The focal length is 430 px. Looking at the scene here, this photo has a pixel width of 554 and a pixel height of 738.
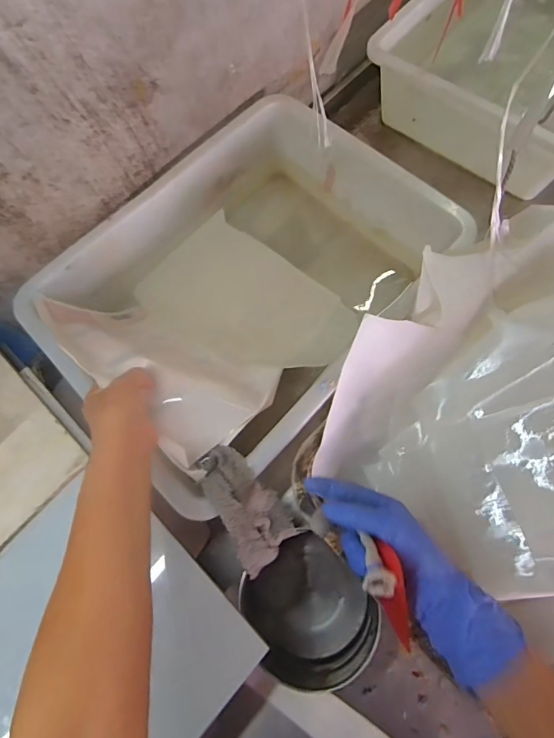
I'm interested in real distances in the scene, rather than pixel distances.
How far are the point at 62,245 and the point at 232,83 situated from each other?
1.031ft

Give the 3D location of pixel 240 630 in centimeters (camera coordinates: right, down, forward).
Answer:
(-3.4, 24.0, 42.7)

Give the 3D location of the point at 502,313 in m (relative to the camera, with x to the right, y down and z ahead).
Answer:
(0.244, -0.063, 0.460)

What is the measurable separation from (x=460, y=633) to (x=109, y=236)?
1.808 feet

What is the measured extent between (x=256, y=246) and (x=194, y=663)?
0.505m

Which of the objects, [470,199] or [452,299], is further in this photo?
[470,199]

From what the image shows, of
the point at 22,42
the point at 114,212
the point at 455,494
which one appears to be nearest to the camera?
the point at 22,42

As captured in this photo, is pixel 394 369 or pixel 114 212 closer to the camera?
pixel 394 369

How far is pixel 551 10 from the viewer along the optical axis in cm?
68.3

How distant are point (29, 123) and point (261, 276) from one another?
342 mm

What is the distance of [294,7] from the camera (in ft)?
1.761

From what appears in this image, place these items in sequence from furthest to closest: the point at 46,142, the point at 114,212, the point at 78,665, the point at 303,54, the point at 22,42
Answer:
the point at 303,54 → the point at 114,212 → the point at 46,142 → the point at 22,42 → the point at 78,665

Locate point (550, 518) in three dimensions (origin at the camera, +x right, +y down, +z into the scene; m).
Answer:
(0.263, 0.140, 0.431)

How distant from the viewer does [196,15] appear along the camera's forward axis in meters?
0.423

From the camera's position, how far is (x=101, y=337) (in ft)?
1.648

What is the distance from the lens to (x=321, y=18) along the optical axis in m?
0.583

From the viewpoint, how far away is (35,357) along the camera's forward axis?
568mm

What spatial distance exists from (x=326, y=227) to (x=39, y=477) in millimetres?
509

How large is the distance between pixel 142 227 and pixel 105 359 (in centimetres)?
21.3

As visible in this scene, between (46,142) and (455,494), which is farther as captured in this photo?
(455,494)

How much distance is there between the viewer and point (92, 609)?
0.302 meters

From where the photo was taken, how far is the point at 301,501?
1.540 feet

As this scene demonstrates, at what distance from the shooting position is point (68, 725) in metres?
0.264
